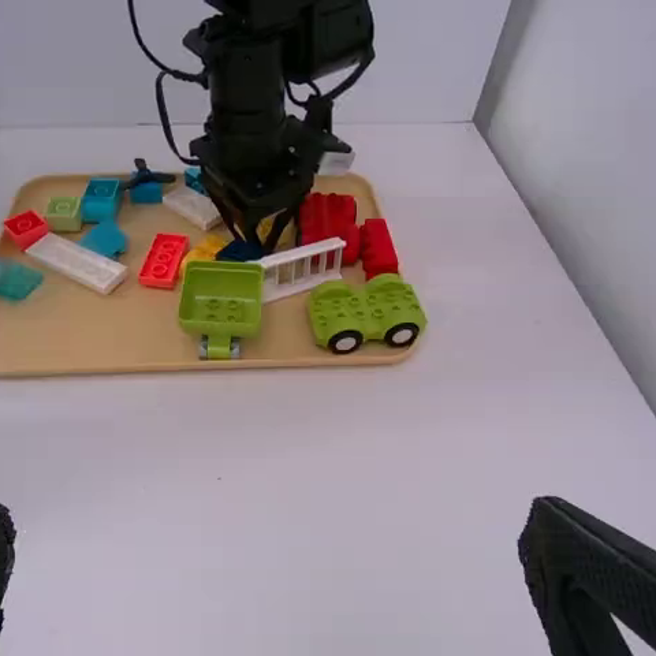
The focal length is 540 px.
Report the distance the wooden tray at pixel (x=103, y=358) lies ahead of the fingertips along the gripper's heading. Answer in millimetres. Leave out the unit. 314
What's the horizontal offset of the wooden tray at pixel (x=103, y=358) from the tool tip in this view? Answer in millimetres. left: 137
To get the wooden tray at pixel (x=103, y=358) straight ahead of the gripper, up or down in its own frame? down
